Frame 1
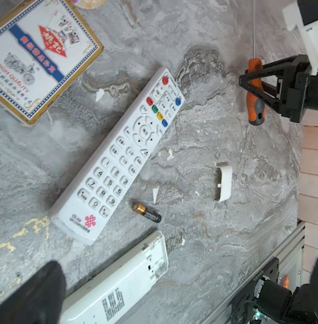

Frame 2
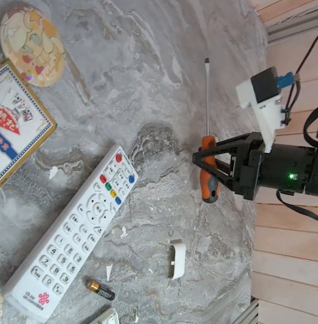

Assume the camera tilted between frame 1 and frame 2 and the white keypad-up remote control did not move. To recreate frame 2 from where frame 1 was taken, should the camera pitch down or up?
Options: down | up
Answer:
up
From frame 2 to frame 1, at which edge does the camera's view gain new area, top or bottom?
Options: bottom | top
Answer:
bottom
